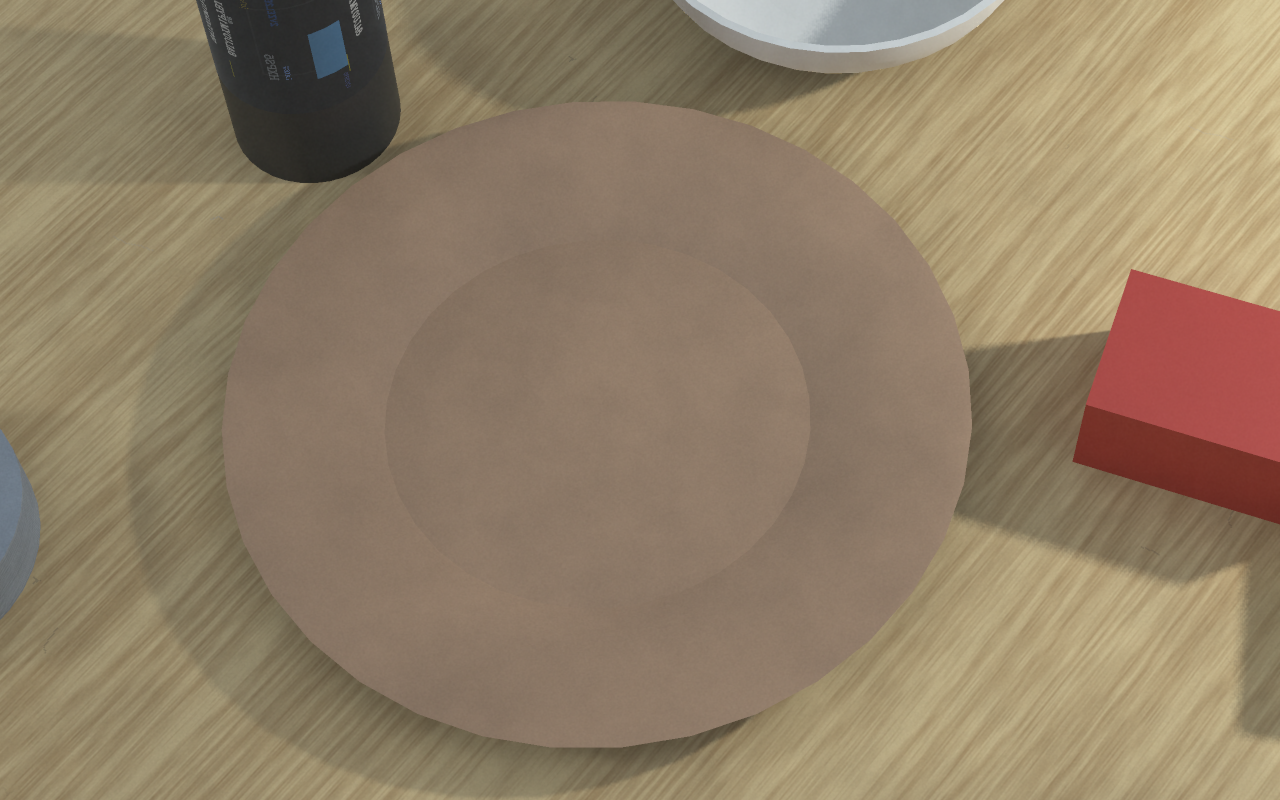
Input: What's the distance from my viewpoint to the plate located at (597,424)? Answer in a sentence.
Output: In camera coordinates, the plate located at (597,424) has a depth of 81.7 cm.
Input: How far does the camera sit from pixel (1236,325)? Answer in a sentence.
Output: Pixel (1236,325) is at a depth of 78.9 cm.
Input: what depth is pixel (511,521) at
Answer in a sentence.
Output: Pixel (511,521) has a depth from the camera of 79.9 cm.
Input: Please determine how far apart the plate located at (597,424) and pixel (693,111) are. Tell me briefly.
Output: Straight-line distance, the plate located at (597,424) to pixel (693,111): 12.4 cm.
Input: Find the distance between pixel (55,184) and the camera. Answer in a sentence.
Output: The image puts pixel (55,184) at a depth of 87.9 cm.
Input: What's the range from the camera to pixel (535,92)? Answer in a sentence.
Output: In camera coordinates, pixel (535,92) has a depth of 89.3 cm.
